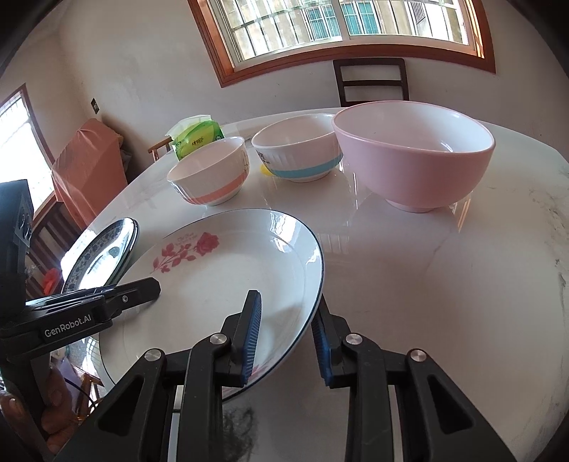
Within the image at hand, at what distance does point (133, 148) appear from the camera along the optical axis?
1765mm

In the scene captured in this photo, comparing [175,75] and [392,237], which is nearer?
[392,237]

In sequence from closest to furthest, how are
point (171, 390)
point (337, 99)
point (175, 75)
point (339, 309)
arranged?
1. point (171, 390)
2. point (339, 309)
3. point (337, 99)
4. point (175, 75)

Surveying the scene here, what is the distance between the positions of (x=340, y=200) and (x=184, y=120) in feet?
1.592

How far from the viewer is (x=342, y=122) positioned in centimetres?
17.9

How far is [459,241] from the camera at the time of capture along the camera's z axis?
142 millimetres

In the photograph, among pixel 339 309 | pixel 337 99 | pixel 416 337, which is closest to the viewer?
pixel 416 337

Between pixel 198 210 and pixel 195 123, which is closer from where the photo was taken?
pixel 198 210

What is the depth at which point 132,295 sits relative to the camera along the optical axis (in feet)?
0.447

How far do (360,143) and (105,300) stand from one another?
0.659ft

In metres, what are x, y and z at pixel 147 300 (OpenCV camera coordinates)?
(-0.112, 0.048, 0.151)

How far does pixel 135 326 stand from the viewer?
14.3 centimetres

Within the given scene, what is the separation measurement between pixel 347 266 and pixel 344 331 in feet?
0.271

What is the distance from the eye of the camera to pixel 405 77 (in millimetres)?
666

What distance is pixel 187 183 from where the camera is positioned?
0.745 ft

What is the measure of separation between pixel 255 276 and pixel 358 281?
0.076 meters

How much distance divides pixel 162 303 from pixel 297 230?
12.6 centimetres

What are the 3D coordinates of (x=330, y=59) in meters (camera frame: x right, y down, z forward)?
(0.224, -0.868, 0.755)

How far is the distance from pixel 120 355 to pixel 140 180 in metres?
0.601

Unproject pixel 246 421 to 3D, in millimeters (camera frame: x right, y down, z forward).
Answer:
(-23, 110, 99)

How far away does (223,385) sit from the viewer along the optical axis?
64 millimetres

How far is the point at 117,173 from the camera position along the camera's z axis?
5.390 ft
